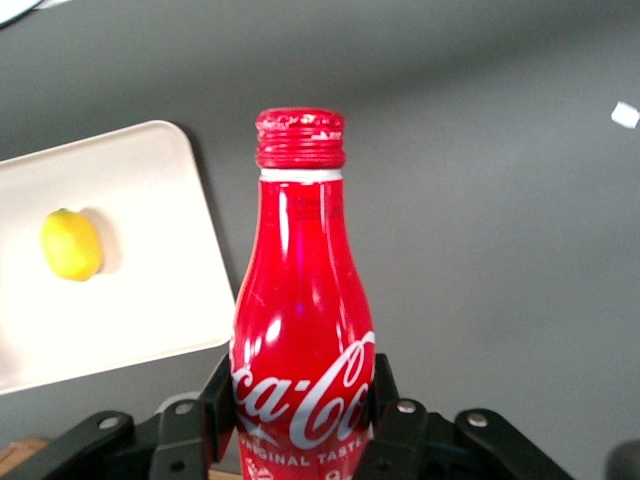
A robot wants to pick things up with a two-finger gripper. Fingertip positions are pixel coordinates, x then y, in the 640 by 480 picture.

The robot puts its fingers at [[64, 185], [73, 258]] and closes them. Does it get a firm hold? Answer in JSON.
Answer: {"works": false, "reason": "finger_hits_object"}

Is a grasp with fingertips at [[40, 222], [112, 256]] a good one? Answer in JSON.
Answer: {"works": true}

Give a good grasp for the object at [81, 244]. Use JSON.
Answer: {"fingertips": [[62, 205], [88, 282]]}

